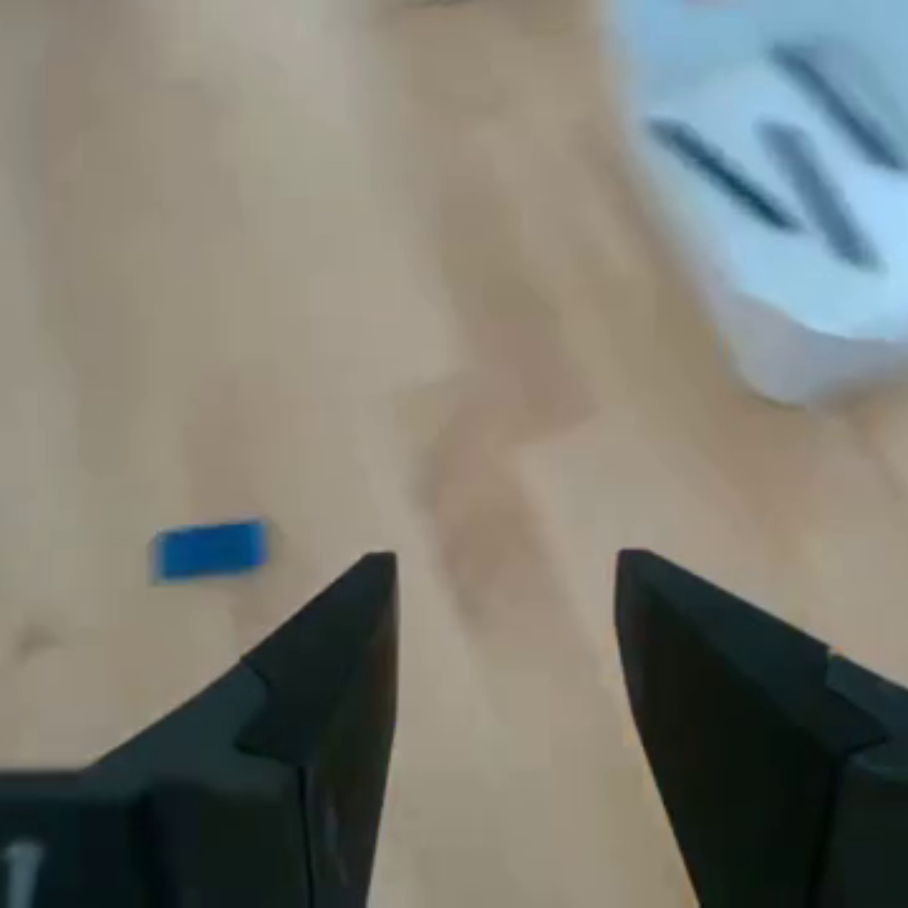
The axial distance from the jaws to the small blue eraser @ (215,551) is 0.227 metres.
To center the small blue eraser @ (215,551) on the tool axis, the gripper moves 0.110 metres left and 0.113 metres down.
